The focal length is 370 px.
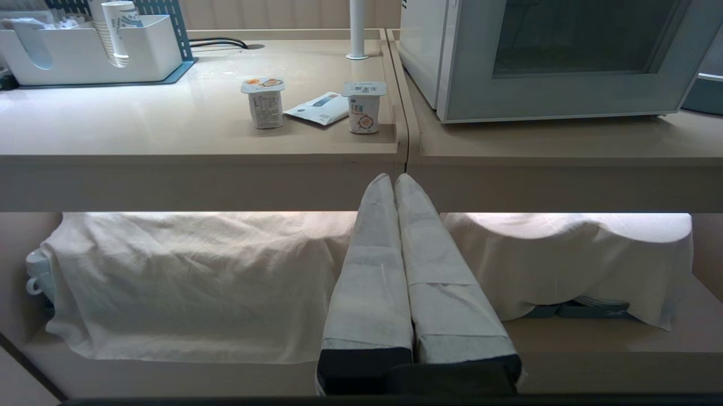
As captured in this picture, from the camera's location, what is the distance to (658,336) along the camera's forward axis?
2.701 feet

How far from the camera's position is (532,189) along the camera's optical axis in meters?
0.525

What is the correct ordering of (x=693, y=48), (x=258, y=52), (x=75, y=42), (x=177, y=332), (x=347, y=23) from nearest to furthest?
(x=693, y=48)
(x=75, y=42)
(x=177, y=332)
(x=258, y=52)
(x=347, y=23)

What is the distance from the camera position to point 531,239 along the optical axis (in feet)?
2.424

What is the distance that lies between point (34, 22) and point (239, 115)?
1.427 feet

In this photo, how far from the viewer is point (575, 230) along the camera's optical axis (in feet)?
2.449

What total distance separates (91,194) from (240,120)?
9.44 inches

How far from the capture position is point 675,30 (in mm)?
498

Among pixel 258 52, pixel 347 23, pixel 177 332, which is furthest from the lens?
pixel 347 23

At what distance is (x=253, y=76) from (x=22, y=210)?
454mm

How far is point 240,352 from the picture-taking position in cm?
80.1

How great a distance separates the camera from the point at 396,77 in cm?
67.1

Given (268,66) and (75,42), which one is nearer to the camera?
(75,42)

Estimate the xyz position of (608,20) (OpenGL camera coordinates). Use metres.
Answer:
(0.327, 0.250, -0.484)

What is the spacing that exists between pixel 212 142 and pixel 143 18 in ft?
1.407

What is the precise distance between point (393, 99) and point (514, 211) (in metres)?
0.253

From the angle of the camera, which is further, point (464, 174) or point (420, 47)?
point (420, 47)

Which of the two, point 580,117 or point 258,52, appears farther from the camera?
point 258,52

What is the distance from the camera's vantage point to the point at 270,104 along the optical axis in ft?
1.751

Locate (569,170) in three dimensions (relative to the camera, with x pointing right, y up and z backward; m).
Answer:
(0.286, 0.052, -0.505)

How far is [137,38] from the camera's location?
682mm

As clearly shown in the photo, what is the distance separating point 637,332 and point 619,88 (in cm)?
59.7

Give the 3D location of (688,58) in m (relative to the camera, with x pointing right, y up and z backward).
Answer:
(0.462, 0.212, -0.517)
